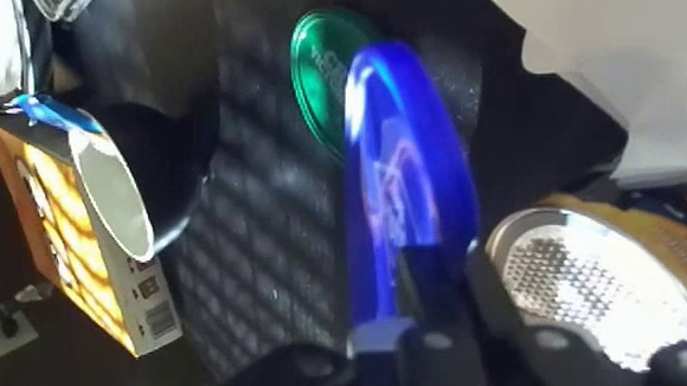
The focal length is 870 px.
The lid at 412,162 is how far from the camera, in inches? 6.8 inches
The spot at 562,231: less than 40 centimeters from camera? yes
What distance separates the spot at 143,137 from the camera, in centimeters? 56.8 centimeters
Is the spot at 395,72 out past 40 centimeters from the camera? no
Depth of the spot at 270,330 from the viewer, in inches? 25.9 inches
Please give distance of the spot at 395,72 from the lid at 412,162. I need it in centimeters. 2.3 centimeters
